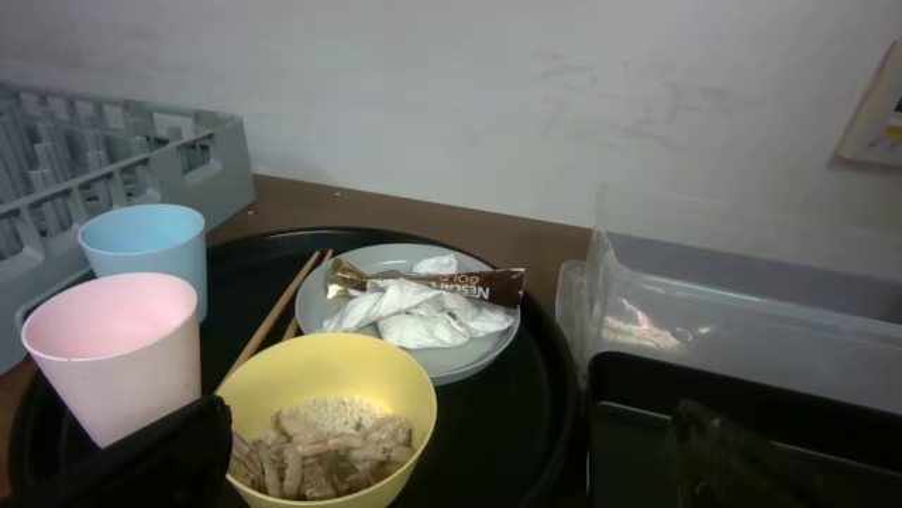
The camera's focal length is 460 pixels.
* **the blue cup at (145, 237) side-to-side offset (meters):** left: 0.233
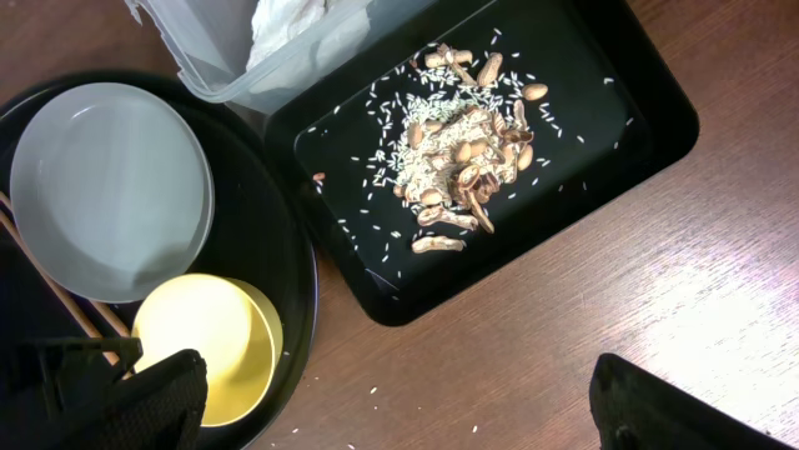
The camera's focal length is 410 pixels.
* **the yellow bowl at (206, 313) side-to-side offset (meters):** left: 0.167
